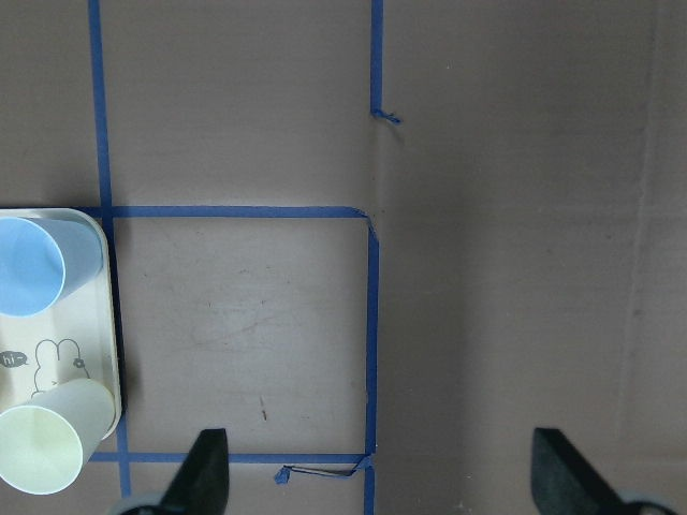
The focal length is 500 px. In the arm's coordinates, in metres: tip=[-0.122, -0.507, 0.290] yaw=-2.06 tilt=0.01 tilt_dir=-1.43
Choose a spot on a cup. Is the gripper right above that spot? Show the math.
Cup: pixel (50, 433)
Going straight down, the gripper lands at: (360, 286)
Offset right in the picture ~ -0.286 m
Offset up in the picture ~ -0.126 m
Picture right, in the arm's axes = (cos(yaw), sin(yaw)) = (cos(-2.06), sin(-2.06)) = (-0.470, -0.883)
Picture up, in the arm's axes = (-sin(yaw), cos(yaw)) = (0.883, -0.470)
Move = offset right * picture right + offset up * picture up = -0.286 * (-0.470, -0.883) + (-0.126) * (0.883, -0.470) = (0.023, 0.312) m
Goal = tip + move = (-0.122, -0.507) + (0.023, 0.312) = (-0.099, -0.195) m
Distance to move = sqrt(0.023**2 + 0.312**2) = 0.313 m
Lined up (within 0.02 m)? 0.313 >= 0.02, so no
